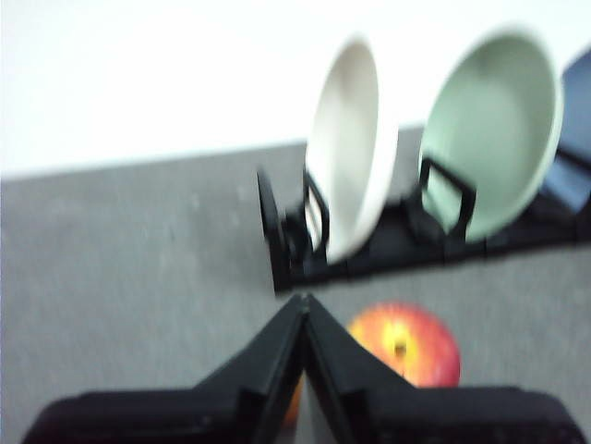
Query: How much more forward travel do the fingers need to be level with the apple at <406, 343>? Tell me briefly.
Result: Estimated 4.2 inches.
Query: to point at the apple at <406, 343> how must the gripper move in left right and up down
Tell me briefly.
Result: Roughly 2.4 inches right and 3.4 inches down.
